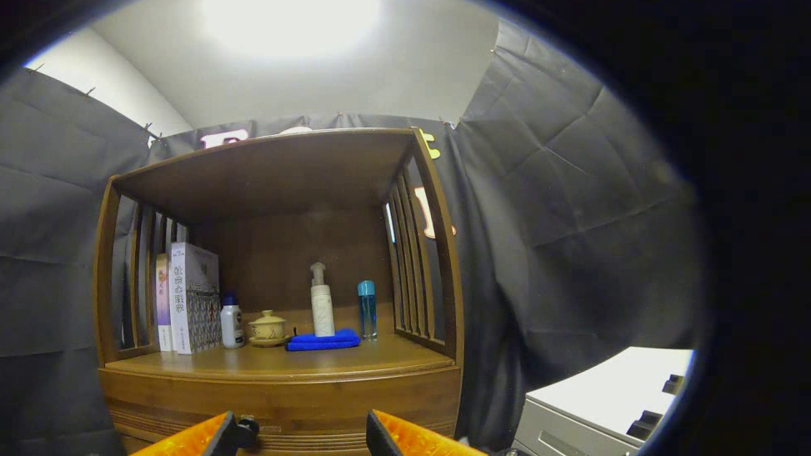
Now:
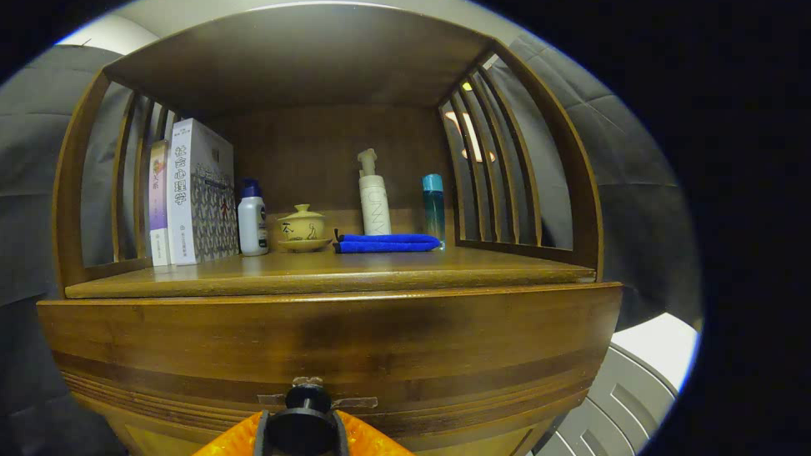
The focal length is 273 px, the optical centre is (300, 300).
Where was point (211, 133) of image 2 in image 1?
[200, 251]
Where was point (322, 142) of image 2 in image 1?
[286, 252]
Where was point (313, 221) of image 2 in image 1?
[274, 325]
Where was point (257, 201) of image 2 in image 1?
[234, 308]
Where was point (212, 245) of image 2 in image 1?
[202, 340]
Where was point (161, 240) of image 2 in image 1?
[166, 333]
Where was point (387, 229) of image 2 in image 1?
[330, 328]
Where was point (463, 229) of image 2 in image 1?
[397, 318]
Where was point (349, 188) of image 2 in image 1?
[306, 290]
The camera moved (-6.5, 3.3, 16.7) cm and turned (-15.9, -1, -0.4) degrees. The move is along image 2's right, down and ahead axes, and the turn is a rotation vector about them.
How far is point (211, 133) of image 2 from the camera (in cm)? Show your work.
Same point in image 1: (200, 251)
Lens distortion: too large to triangulate
Depth by eye ≈ 34.1 cm
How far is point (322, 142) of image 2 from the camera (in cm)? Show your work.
Same point in image 1: (286, 252)
Lens distortion: too large to triangulate
Depth by eye ≈ 45.0 cm
